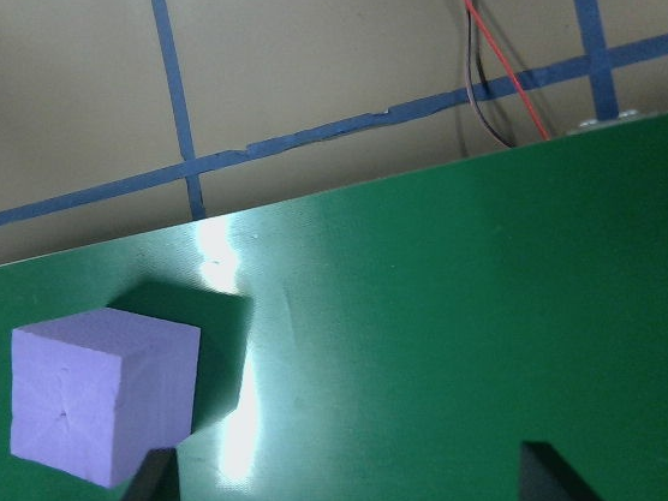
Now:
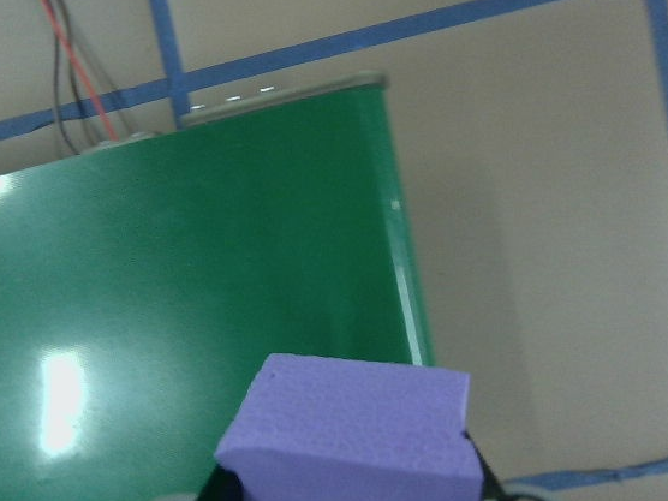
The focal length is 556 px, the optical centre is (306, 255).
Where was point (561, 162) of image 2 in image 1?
out of view
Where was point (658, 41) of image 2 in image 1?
out of view
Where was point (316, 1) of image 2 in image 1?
out of view
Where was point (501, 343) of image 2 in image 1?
out of view
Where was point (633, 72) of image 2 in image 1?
out of view
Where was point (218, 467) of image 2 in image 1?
on the gripper
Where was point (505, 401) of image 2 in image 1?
out of view
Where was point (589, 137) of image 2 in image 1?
out of view
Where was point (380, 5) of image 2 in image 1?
out of view
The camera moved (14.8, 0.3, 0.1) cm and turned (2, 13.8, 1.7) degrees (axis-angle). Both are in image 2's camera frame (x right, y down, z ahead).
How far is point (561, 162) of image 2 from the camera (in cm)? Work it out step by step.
Match in image 1: out of view, so can't triangulate
Estimated depth ≈ 28.5 cm
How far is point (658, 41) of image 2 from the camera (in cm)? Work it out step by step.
Match in image 1: out of view, so can't triangulate
Estimated depth ≈ 28.0 cm
